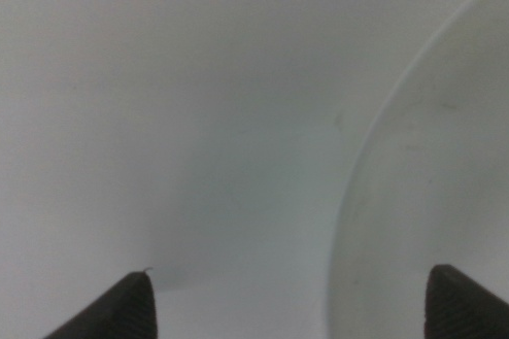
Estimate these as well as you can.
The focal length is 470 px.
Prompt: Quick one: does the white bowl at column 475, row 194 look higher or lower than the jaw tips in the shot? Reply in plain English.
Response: In the shot, the white bowl at column 475, row 194 appears higher than the jaw tips.

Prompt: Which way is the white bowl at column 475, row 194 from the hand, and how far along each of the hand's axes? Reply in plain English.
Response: 0.05 m right, 0.02 m up and 0.03 m forward, relative to the hand.

